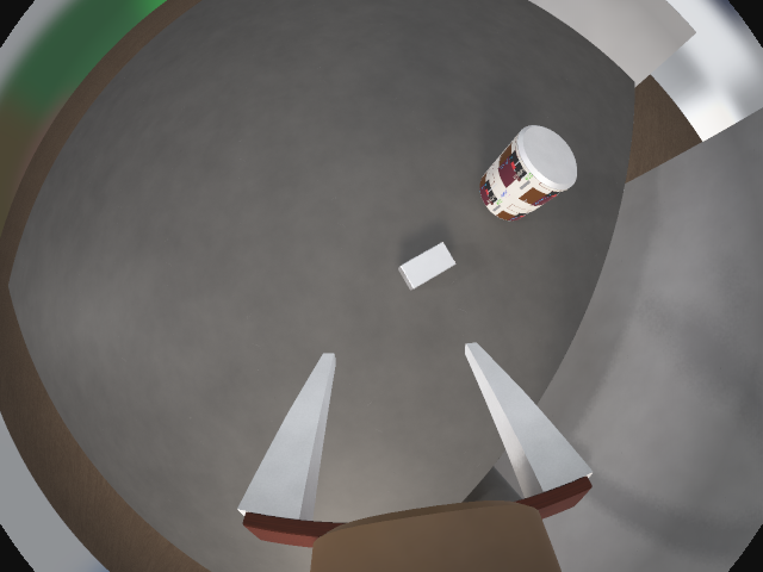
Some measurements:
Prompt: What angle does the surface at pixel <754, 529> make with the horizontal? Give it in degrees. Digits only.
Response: 90

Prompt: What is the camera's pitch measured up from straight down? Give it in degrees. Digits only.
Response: 6

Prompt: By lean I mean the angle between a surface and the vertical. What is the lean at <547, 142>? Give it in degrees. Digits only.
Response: 90

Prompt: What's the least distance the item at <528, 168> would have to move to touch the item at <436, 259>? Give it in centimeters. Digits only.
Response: 8.2

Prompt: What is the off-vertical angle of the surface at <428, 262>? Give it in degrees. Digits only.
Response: 90

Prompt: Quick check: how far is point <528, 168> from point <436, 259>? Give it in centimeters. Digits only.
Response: 13.1

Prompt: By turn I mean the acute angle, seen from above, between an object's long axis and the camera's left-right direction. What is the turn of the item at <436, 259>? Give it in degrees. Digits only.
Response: 30

